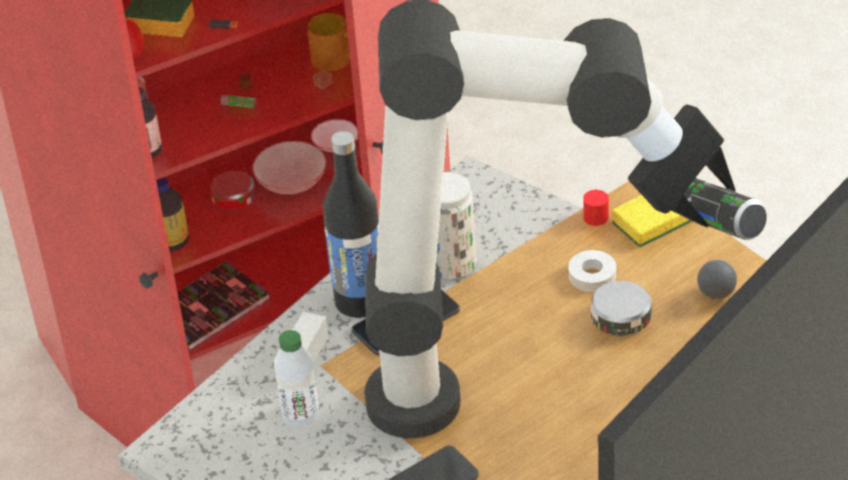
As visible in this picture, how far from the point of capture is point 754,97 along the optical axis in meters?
4.732

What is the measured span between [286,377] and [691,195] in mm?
591

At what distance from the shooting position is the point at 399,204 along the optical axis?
2.655 m

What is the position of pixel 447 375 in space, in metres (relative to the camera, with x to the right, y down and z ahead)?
(0.032, 0.185, 2.931)

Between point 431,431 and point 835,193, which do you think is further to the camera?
point 431,431

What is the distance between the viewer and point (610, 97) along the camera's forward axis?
2529 mm

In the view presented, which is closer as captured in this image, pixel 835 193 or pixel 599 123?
pixel 835 193

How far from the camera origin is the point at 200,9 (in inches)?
152.81

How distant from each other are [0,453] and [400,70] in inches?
73.07

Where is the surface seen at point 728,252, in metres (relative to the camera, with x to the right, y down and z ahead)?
(0.444, 0.018, 3.133)

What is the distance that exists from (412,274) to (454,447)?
0.277m

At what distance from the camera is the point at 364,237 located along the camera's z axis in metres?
2.982

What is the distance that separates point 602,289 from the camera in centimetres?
303.9

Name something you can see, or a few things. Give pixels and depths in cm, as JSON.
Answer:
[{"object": "can", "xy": [728, 210], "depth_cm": 266.9}, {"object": "cylinder", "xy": [595, 207], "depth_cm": 316.9}]

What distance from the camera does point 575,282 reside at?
10.141 feet

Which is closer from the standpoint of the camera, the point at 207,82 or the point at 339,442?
the point at 339,442

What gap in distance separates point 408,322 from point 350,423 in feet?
0.758

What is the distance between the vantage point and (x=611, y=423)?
7.048ft
